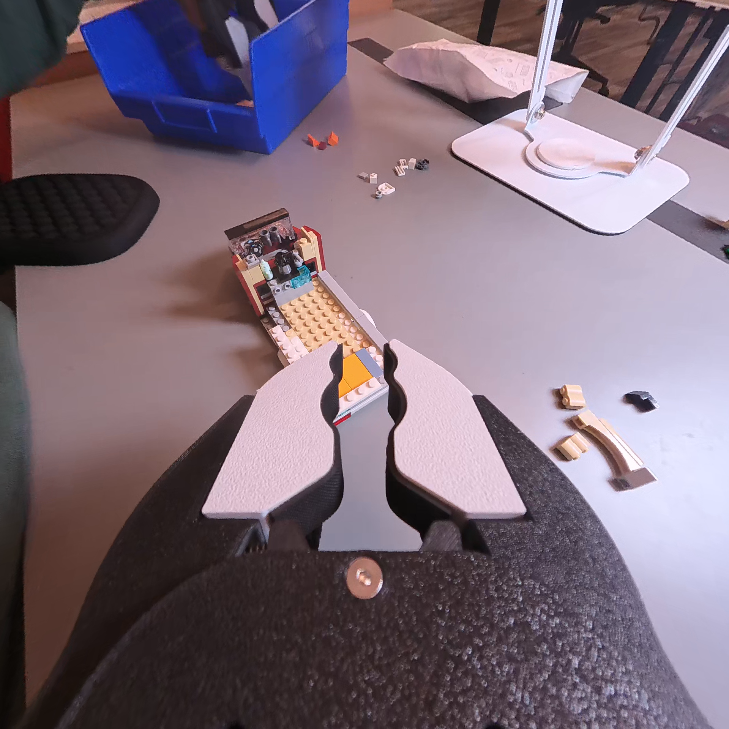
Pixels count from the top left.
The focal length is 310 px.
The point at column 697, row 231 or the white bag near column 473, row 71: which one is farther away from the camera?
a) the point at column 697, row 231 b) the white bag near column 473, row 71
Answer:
b) the white bag near column 473, row 71
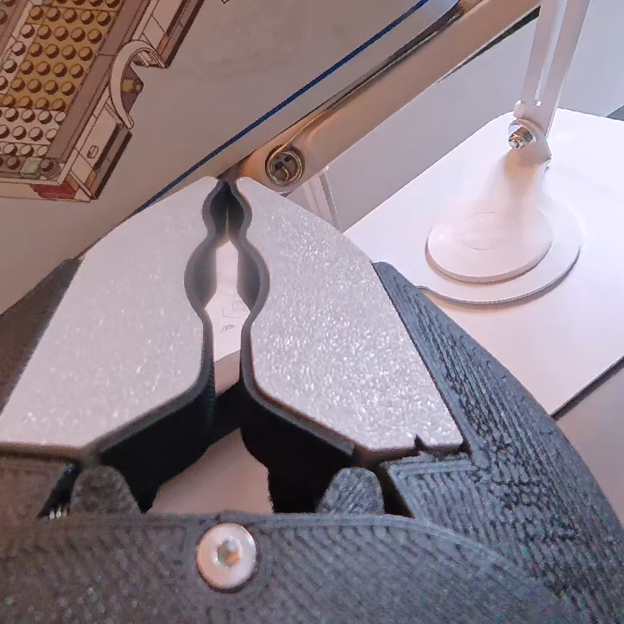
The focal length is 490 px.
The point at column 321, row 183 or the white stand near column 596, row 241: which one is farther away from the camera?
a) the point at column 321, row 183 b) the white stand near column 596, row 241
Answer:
b) the white stand near column 596, row 241
